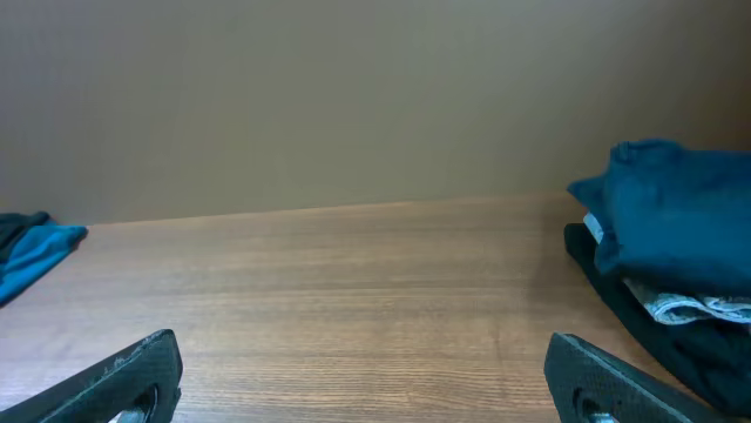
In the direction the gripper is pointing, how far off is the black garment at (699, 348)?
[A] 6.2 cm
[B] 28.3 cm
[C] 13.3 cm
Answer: C
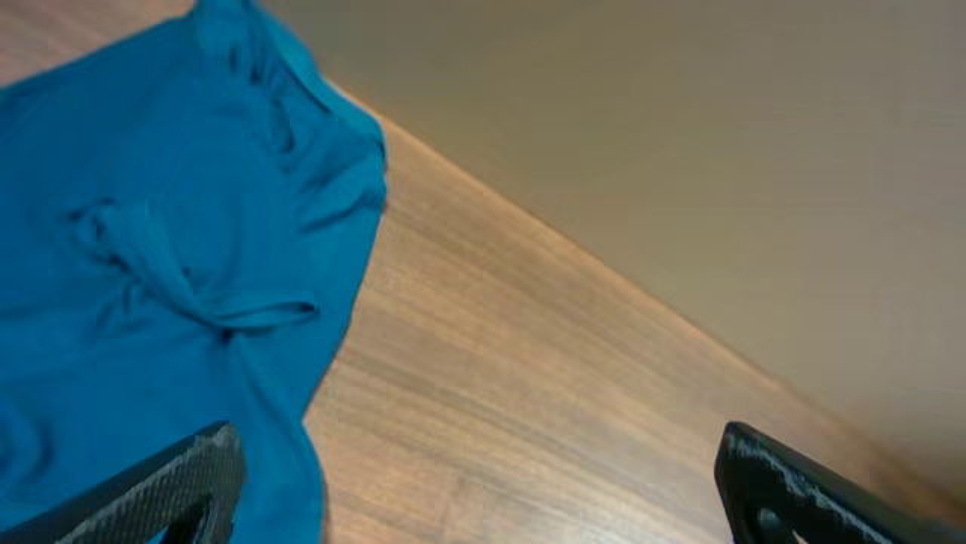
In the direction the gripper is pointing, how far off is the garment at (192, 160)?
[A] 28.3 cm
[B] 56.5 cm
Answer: A
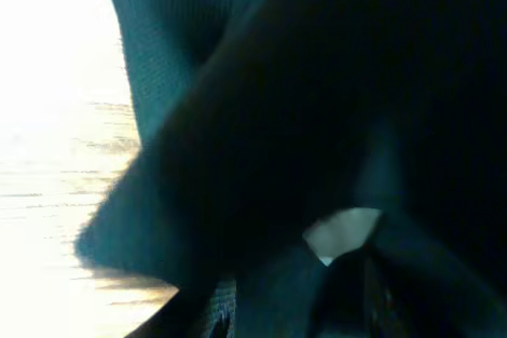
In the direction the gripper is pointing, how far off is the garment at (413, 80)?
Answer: 2.3 cm
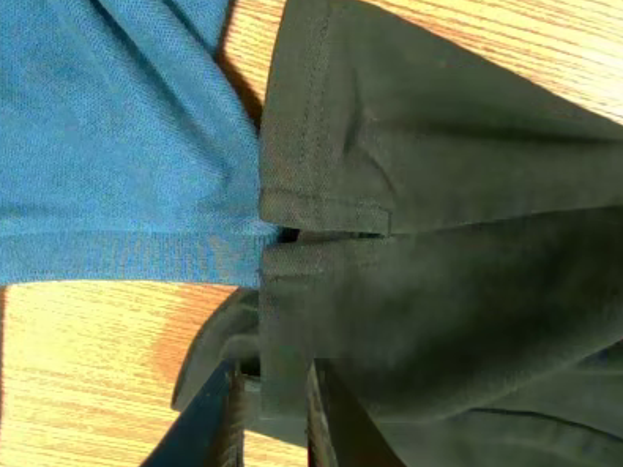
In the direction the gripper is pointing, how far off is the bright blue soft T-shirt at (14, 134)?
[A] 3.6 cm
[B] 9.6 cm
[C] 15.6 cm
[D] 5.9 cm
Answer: B
